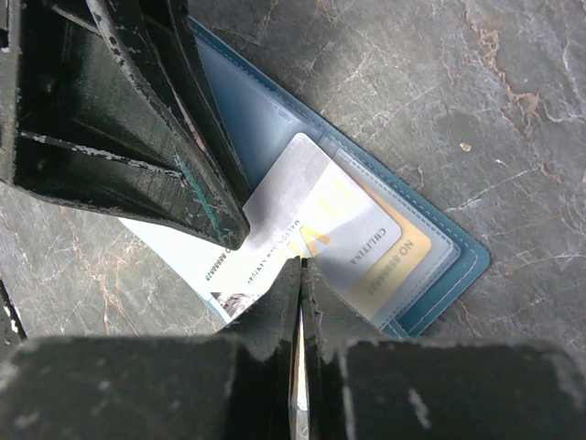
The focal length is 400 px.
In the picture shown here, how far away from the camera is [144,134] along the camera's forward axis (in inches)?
5.19

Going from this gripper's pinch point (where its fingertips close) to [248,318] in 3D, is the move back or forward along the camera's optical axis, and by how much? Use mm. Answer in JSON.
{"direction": "back", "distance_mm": 62}

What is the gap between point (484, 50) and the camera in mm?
126

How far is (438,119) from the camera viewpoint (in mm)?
135

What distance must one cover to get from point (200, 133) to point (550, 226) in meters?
0.12

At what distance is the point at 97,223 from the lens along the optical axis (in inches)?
8.85

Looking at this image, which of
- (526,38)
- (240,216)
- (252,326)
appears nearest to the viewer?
(252,326)

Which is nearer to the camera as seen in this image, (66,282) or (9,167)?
(9,167)

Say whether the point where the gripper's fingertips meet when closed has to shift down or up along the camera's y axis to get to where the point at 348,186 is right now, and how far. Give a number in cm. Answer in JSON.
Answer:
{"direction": "up", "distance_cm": 2.9}

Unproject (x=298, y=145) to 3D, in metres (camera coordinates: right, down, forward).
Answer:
(0.002, -0.028, 0.150)

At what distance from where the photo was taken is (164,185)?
0.14m

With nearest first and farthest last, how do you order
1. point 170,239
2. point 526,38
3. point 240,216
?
1. point 526,38
2. point 240,216
3. point 170,239

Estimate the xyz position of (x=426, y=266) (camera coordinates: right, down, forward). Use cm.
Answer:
(4.7, 1.6, 13.8)

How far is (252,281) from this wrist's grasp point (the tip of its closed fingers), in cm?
2.9

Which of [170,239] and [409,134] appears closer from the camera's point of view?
[409,134]

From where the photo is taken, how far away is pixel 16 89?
11.1cm

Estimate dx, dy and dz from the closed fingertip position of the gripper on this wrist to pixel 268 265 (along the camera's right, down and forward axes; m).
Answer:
(-0.013, 0.001, 0.013)

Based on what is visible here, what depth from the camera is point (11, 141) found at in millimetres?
121

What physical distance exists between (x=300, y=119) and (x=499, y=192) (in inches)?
2.97

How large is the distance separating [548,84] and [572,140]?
0.74 inches

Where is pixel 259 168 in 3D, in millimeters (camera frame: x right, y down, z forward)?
(-13, -21, 160)

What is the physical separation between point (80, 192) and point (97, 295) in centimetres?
11.5

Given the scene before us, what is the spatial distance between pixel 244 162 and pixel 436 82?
78mm

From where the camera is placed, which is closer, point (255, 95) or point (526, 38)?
point (526, 38)

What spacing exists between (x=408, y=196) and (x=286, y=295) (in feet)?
0.21

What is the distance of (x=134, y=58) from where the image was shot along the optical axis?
4.35 inches

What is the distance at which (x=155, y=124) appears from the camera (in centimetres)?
12.9
